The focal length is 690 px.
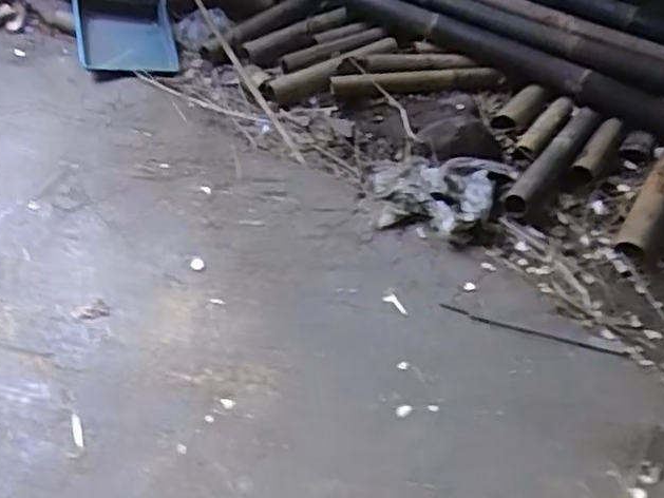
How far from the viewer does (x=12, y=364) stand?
125.5cm

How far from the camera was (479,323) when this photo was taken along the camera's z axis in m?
1.365

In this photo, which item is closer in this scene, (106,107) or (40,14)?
(106,107)

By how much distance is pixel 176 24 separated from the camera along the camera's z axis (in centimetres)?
202.3

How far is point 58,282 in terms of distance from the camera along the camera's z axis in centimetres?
139.1

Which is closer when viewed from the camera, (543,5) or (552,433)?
(552,433)

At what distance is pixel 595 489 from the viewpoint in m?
1.112

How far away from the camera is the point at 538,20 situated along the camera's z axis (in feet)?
6.253

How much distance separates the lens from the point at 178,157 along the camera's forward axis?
1.692m

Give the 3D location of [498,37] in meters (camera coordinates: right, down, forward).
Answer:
(0.467, -0.592, 1.928)

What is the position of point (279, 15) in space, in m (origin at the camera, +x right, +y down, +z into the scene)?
(-0.161, -0.715, 2.117)

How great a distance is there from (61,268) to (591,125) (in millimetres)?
1297

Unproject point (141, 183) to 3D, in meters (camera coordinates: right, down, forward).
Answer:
(-0.444, -0.154, 1.623)

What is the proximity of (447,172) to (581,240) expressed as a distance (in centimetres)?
34.6

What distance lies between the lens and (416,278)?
4.684ft

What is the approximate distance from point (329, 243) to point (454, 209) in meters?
0.297

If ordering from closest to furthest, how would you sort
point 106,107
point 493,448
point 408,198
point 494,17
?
point 493,448
point 408,198
point 106,107
point 494,17

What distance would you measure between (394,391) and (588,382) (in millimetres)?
357

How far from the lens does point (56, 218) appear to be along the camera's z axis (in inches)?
60.45

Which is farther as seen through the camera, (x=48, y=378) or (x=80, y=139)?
(x=80, y=139)

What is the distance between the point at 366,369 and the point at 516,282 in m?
0.398

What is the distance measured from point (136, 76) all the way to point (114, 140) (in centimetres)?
26.3

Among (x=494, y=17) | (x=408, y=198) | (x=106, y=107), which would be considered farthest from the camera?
(x=494, y=17)
